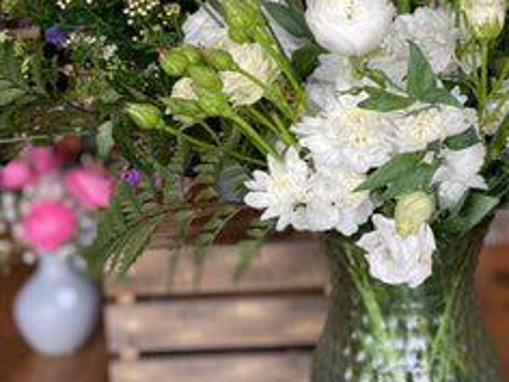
If you stretched a string from the crate slat near [216, 322] straight to the wooden crate near [216, 324], how long would it be?
0.2 cm
